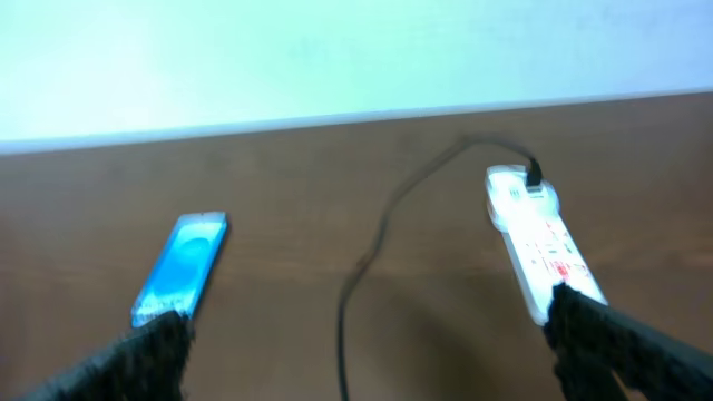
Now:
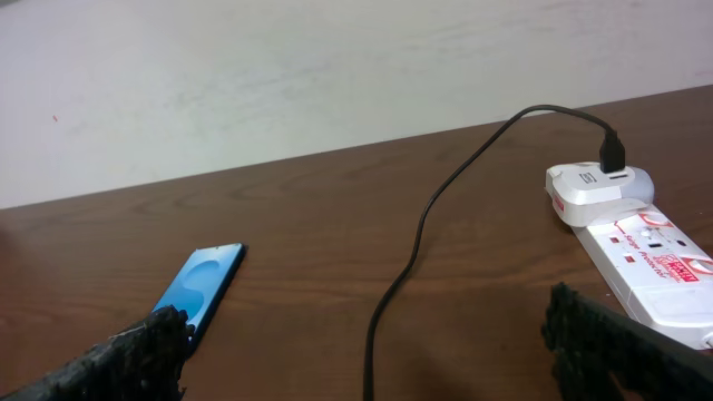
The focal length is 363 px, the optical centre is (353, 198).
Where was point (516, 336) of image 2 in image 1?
[449, 314]
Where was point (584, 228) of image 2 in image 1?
[507, 233]
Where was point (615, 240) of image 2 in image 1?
[527, 245]
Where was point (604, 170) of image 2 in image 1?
[527, 186]
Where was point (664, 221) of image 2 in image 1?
[563, 231]
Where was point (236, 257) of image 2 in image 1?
[223, 235]
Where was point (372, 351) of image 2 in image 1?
[344, 322]
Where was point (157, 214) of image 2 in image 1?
[133, 180]
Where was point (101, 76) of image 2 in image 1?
[62, 31]
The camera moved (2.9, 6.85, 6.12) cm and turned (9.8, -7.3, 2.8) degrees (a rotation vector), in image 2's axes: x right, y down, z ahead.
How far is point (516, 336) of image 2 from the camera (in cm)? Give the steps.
Match in image 1: (449, 314)
Lens distortion: small
Without the rotation = (449, 314) rotated by (-9.8, 7.3, -2.8) degrees = (518, 388)
Disparity in y = 388 - 336 = 52 px
Pixels from centre = 388 - 198 = 190 px
Depth = (focal length · move down - pixels from centre · move ahead) / disparity = (363 · 6.85 - 190 · 6.12) / 52 = (2486.55 - 1162.8) / 52 = 1323.75 / 52 = 25.5 cm
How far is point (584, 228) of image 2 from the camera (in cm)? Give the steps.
Match in image 1: (507, 233)
Lens distortion: small
Without the rotation = (507, 233) rotated by (-9.8, 7.3, -2.8) degrees = (574, 292)
Disparity in y = 292 - 228 = 64 px
Pixels from centre = 292 - 198 = 94 px
Depth = (focal length · move down - pixels from centre · move ahead) / disparity = (363 · 6.85 - 94 · 6.12) / 64 = (2486.55 - 575.28) / 64 = 1911.27 / 64 = 29.9 cm
